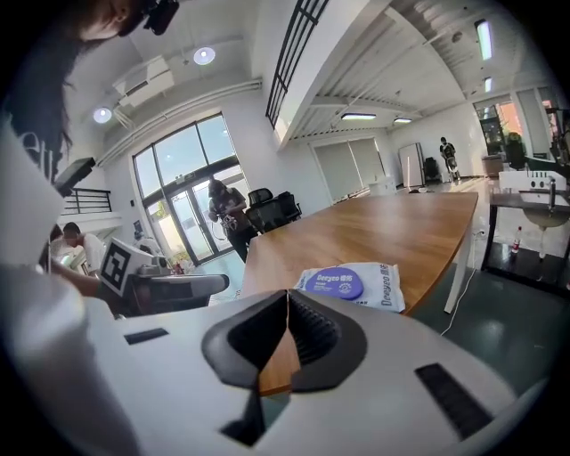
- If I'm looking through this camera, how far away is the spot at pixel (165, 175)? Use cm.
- 338.4 centimetres
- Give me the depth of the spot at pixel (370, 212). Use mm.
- 639 millimetres
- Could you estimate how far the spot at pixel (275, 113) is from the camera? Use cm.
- 309.2 centimetres
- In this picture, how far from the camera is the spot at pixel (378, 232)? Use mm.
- 418 millimetres
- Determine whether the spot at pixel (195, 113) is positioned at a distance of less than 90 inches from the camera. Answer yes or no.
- no
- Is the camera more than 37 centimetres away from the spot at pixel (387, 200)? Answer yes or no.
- yes
